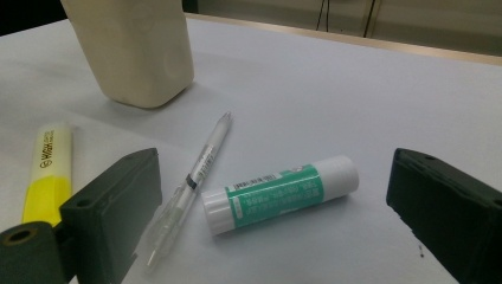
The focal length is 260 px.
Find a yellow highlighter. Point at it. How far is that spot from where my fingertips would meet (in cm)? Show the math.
Where the fingertips would meet: pixel (270, 156), depth ≈ 11.2 cm
Yellow highlighter: pixel (49, 188), depth ≈ 16.5 cm
Ahead = object depth - fingertip depth = 16.5 - 11.2 = 5.3 cm
Right of the fingertips ≈ -13.9 cm
Down from the fingertips ≈ 2.4 cm
Straight-line distance = √(ahead² + right² + down²) = √(5.3² + (-13.9)² + 2.4²) = 15.1 cm
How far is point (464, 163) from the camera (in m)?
0.191
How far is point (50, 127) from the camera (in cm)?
21.8
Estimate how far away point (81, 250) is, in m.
0.061
